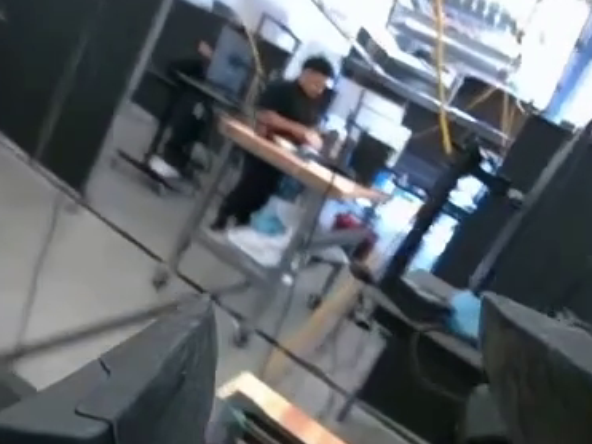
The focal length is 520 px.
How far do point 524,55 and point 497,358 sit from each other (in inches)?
176.27

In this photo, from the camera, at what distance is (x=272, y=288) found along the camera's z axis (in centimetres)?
276.1

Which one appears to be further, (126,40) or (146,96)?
(146,96)

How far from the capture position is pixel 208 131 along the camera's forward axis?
13.808 ft

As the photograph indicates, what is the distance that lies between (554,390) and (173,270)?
9.865 feet

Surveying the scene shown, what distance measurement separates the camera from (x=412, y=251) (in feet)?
3.707

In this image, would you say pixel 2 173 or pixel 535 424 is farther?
pixel 2 173

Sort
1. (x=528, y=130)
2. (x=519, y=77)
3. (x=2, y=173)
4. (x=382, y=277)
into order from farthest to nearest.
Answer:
(x=519, y=77) > (x=2, y=173) > (x=528, y=130) > (x=382, y=277)

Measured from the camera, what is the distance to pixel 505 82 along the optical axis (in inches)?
160.09

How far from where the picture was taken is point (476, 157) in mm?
1081

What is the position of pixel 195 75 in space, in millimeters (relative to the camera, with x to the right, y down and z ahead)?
(-784, -1142, 4080)

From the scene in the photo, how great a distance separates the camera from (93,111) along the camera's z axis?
3.221m

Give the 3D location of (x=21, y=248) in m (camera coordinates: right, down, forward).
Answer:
(-1.354, 0.131, 2.572)

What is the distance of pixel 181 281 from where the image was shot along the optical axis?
10.076 ft

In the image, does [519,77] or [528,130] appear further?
[519,77]

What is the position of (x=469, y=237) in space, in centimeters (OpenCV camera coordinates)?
(75.2, 6.6, 221.4)

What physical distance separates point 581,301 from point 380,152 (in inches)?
52.64

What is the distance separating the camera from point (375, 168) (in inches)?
120.43

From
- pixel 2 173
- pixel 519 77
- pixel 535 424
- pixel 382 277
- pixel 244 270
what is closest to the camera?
pixel 535 424

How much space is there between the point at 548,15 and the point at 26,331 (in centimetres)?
398.8

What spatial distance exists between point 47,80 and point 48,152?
0.447 meters

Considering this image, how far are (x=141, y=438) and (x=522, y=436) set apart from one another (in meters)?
0.064

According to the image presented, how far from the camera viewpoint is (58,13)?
10.444 feet
